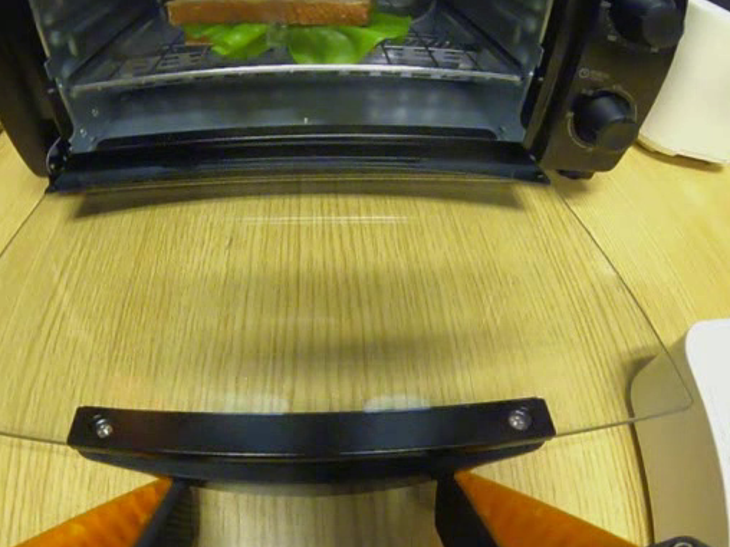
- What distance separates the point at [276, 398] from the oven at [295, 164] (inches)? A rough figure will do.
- About 5 in
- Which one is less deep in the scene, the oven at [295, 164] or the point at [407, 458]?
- The point at [407, 458]
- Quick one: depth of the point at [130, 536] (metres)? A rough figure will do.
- About 0.09 m
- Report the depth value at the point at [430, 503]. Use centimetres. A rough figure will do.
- About 14 cm
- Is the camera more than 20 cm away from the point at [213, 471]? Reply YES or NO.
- NO
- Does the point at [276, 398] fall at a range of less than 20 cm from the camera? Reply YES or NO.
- YES
